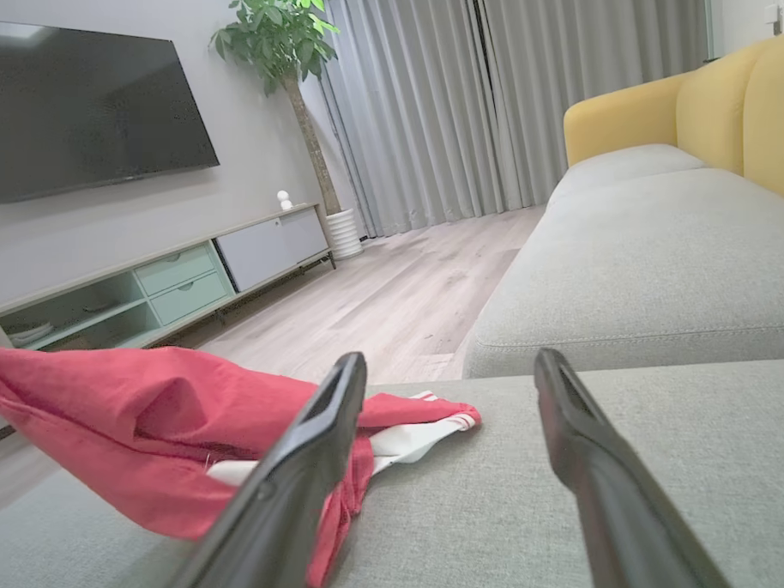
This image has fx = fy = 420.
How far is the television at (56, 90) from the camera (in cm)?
189.3
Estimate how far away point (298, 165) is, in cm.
333.3
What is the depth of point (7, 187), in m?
1.65
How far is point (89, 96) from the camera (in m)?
1.95
